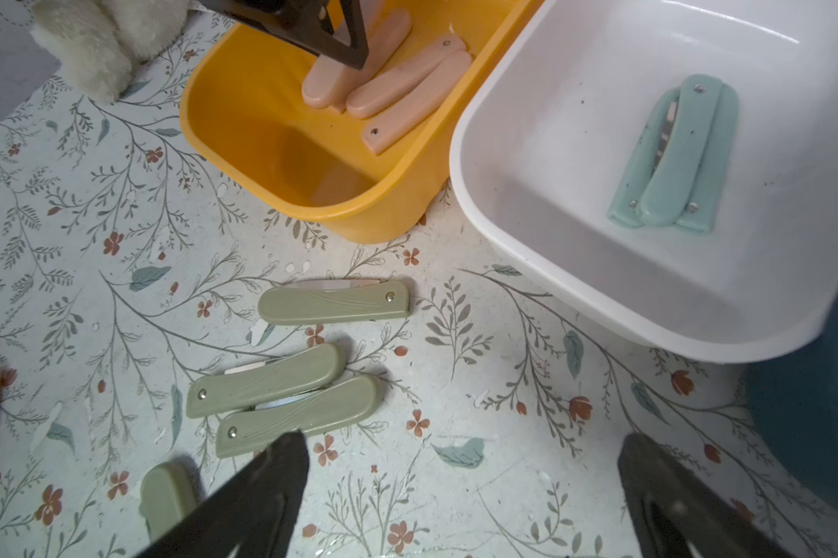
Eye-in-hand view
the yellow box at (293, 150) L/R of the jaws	left
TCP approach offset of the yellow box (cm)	21
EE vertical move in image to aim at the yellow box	up
